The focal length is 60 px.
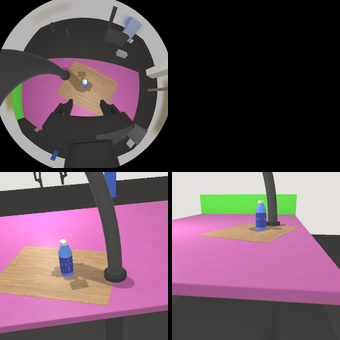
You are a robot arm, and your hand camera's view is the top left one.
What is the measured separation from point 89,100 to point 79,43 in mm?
1729

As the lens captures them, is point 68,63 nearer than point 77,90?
No

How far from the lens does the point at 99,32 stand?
1516 mm

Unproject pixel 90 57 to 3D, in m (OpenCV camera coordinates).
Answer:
(0.181, -0.696, 1.379)

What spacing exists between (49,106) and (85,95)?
0.387 metres

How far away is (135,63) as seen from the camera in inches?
52.90

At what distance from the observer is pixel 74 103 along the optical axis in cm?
46.4

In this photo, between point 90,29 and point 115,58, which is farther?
point 90,29

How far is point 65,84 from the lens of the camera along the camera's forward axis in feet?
1.585

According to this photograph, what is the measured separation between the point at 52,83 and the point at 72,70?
235 mm

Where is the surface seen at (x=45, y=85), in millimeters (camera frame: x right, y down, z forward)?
(-409, 21, 489)

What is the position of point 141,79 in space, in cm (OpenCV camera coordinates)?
(212.7, -15.0, 127.3)

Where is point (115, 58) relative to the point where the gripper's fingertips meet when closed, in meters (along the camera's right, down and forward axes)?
(0.945, -0.819, 1.234)

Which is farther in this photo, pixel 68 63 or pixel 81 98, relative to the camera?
pixel 68 63

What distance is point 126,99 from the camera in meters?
0.451

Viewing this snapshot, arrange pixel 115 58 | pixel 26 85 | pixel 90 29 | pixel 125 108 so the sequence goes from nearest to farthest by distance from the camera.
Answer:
pixel 125 108
pixel 26 85
pixel 115 58
pixel 90 29

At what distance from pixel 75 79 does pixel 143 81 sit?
2.523 meters

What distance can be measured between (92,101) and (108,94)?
0.153m

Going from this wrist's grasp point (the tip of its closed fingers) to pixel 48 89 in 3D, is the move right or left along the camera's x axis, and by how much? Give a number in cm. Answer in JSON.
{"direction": "left", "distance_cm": 36.2}

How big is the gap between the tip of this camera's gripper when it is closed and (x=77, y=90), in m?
0.346

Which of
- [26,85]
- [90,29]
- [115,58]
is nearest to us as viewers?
[26,85]

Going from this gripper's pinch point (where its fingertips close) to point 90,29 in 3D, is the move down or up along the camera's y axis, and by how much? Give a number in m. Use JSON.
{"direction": "up", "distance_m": 2.327}

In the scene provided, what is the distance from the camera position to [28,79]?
19.95 inches

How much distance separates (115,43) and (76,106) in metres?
2.211

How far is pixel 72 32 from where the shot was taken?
60.78 inches

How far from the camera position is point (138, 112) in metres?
1.149

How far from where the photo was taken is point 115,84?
1.547 ft
